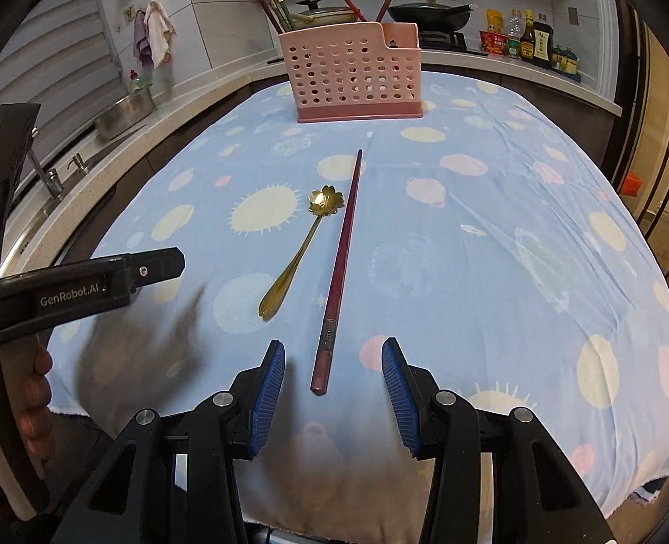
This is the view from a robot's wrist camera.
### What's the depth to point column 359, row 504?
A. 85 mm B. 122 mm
A

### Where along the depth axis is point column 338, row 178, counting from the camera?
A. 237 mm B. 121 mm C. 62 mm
A

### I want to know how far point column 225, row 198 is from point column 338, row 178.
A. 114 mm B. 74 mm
A

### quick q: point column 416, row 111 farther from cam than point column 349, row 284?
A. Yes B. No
A

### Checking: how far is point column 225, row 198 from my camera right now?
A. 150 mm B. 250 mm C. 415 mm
B

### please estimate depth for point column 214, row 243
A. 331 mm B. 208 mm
B

